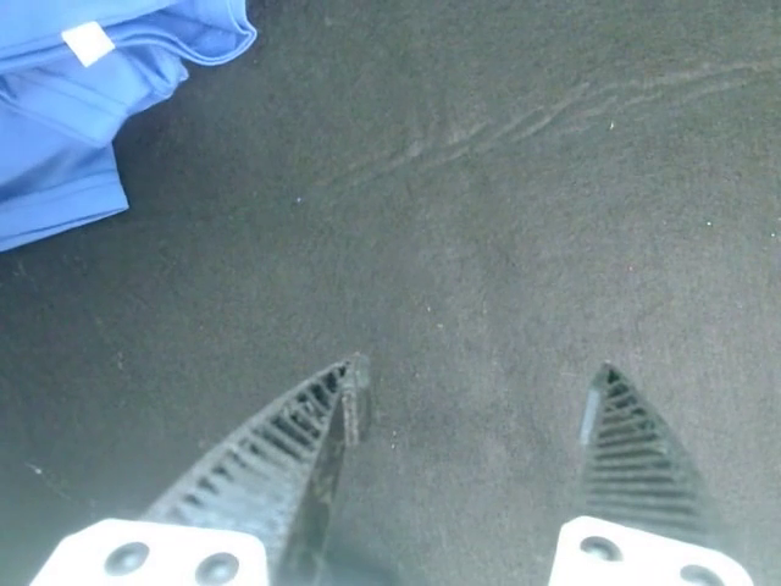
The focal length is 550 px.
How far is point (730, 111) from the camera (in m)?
0.247
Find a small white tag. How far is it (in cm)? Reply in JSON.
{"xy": [87, 43], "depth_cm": 20.8}
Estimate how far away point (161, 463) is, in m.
0.270
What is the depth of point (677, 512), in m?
0.087
